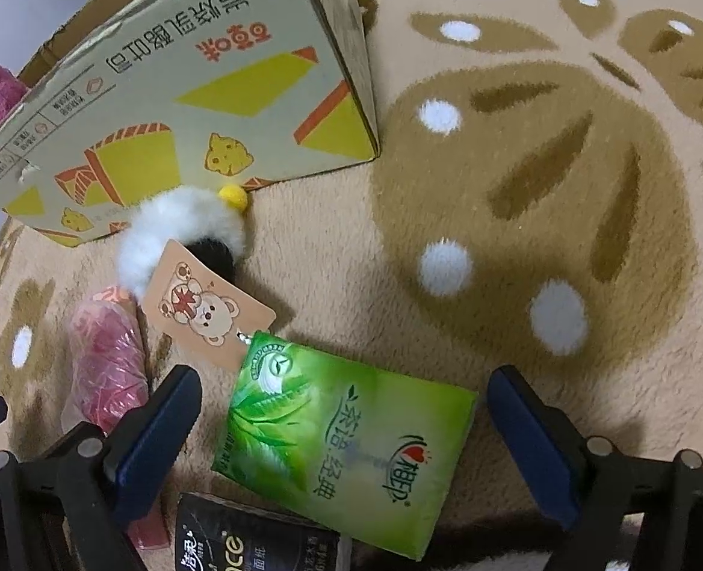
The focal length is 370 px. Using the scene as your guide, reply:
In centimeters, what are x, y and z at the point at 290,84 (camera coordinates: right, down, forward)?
(-2.2, -7.1, 11.7)

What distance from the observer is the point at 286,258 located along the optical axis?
0.523 feet

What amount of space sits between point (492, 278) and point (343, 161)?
8.3 cm

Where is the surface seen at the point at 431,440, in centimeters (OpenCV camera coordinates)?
(2.2, 4.2, 9.2)

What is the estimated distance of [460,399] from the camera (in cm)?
9.6

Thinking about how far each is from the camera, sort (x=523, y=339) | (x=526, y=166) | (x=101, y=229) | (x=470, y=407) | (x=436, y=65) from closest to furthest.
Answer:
(x=470, y=407) < (x=523, y=339) < (x=526, y=166) < (x=436, y=65) < (x=101, y=229)

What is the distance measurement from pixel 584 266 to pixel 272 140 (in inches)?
5.33

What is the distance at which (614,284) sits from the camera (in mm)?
114

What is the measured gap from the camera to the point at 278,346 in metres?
0.12

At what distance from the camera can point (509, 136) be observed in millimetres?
147

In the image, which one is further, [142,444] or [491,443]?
[491,443]

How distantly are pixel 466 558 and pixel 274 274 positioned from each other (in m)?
0.14

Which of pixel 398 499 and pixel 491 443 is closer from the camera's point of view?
pixel 398 499

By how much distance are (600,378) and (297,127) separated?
149 millimetres

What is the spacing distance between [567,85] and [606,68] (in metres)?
0.04

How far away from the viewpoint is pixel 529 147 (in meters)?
0.14

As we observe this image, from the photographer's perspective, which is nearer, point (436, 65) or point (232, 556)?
point (232, 556)

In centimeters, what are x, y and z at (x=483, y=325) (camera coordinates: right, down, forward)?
(4.7, 1.5, 12.6)

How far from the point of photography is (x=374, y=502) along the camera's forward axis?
0.09m

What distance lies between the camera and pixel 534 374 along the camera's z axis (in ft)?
0.37

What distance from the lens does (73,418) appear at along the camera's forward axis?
0.446 ft

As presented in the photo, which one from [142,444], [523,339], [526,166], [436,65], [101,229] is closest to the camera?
[142,444]

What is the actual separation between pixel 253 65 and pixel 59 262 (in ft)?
0.77
